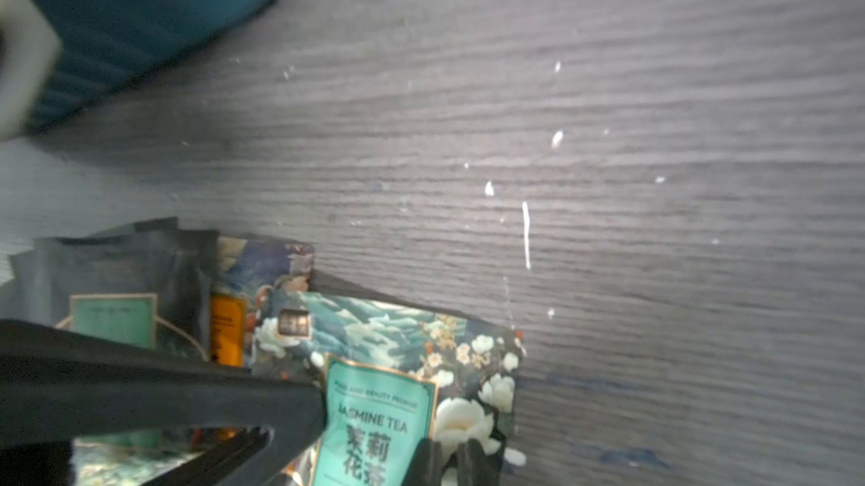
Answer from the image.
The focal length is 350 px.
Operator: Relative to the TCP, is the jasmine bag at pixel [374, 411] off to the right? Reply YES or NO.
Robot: NO
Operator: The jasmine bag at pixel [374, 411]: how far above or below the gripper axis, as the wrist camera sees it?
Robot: Aligning the fingers with the jasmine bag at pixel [374, 411], as seen in the wrist camera, takes a vertical move of 9 millimetres up.
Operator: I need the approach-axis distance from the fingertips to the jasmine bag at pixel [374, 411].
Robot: Along the gripper's pointing direction, the jasmine bag at pixel [374, 411] lies ahead of the fingertips by 6 millimetres.
